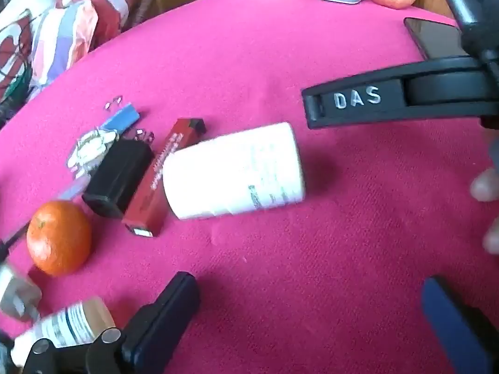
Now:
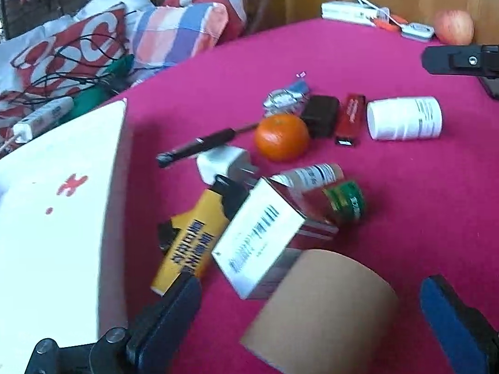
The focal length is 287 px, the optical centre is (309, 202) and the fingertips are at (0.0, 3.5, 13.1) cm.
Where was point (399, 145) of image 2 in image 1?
[228, 224]
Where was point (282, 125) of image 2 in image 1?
[47, 229]
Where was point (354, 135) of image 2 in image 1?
[151, 218]
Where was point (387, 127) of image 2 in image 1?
[192, 210]
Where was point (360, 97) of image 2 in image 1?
[193, 125]
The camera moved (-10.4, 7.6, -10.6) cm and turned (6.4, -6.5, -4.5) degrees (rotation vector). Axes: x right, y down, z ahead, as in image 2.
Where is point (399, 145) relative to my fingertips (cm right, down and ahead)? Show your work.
Match in image 1: (228, 224)
Lens distortion: small
Without the rotation = (228, 224) rotated by (-6.4, 6.5, 4.5) degrees = (259, 251)
Shift in x = 259 - 399 = -140 px
Pixels from centre = 259 - 309 = -50 px
Depth = (focal length * move right - pixels from centre * move ahead) / shift = (287 * (-10.4) - (-50) * (-10.6)) / (-140) = (-2984.8 - 530) / (-140) = -3514.8 / (-140) = 25.1 cm
Right of the camera: about 8.3 cm
Down from the camera: about -5.3 cm
Offset = (right, down, depth) - fingertips = (8.3, -5.3, 25.1) - (0.0, 3.5, 13.1) = (8.3, -8.8, 12.0) cm
Would closing now pinch that exact spot? no
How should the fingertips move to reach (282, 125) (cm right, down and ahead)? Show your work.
Match in image 1: (47, 229)
Lens distortion: too large to triangulate
Depth by eye: about 22.0 cm
Right of the camera = (x - centre x) * depth / focal length = (282 - 309) * 22.0 / 287 = -2.1 cm
Down from the camera = (y - centre y) * depth / focal length = (125 - 202) * 22.0 / 287 = -5.9 cm
Offset = (right, down, depth) - fingertips = (-2.1, -5.9, 22.0) - (0.0, 3.5, 13.1) = (-2.1, -9.4, 8.9) cm
Would closing now pinch that exact spot? no
